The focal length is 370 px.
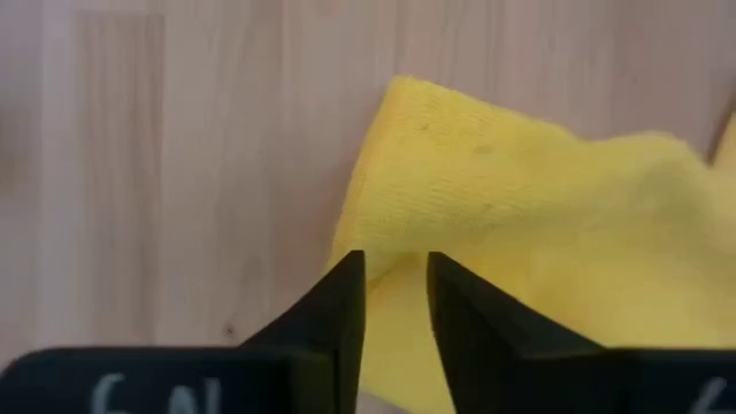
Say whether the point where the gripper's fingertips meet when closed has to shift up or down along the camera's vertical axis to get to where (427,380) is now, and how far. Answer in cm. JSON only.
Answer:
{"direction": "down", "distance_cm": 4.7}

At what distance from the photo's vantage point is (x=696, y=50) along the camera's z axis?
0.532 ft

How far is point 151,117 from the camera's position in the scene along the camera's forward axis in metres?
0.15

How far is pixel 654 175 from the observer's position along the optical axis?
0.395 ft

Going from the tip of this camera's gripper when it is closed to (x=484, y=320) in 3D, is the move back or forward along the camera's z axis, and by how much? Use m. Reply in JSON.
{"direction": "back", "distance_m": 0.040}

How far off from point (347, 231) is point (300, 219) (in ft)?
0.12

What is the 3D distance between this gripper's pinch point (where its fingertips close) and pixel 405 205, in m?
0.02

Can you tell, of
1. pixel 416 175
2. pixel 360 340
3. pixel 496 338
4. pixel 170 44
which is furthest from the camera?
pixel 170 44

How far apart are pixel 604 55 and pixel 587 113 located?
0.03 m

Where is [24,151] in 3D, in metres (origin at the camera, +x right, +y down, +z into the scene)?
(-0.138, -0.023, 0.149)

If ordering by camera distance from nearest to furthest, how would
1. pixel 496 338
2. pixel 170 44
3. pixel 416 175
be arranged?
pixel 496 338 → pixel 416 175 → pixel 170 44

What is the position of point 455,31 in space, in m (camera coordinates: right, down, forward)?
(0.037, -0.075, 0.158)

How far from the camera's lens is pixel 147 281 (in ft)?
0.50

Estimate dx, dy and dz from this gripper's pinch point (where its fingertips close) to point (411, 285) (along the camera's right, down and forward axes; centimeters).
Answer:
(0.5, 1.0, 2.8)

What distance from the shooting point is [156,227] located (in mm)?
151

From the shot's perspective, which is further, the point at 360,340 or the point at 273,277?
the point at 273,277

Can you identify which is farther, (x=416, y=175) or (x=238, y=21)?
(x=238, y=21)

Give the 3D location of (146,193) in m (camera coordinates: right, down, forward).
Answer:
(-0.090, -0.006, 0.151)

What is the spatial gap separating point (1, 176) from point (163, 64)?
0.08 metres

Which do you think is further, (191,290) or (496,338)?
(191,290)

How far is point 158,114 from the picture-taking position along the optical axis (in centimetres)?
15.2

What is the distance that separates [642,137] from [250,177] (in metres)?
0.14

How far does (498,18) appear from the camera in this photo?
158 mm

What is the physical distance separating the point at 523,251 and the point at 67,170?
0.18m

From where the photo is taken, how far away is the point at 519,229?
129 millimetres

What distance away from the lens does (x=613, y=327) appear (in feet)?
0.45

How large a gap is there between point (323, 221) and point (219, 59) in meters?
0.08
